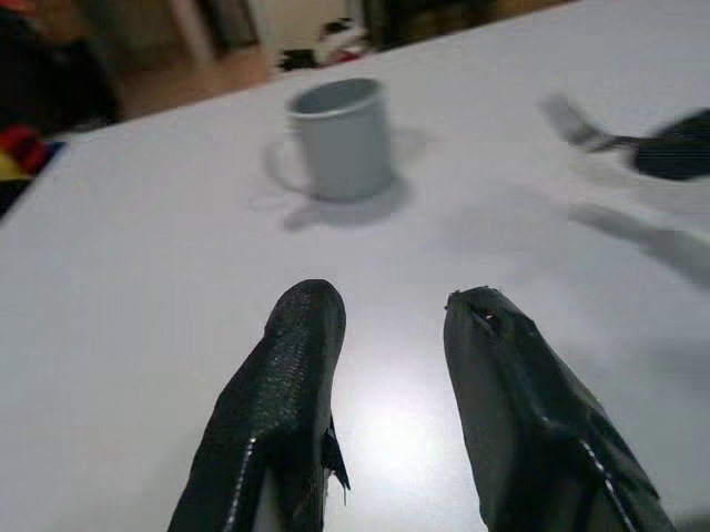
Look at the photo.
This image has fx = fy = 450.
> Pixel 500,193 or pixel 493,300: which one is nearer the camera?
pixel 493,300
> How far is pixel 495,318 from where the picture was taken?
around 0.074 m
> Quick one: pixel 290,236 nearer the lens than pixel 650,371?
no
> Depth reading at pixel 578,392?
around 0.063 m
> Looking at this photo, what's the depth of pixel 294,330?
around 0.071 m
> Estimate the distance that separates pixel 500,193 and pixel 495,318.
around 0.296 m
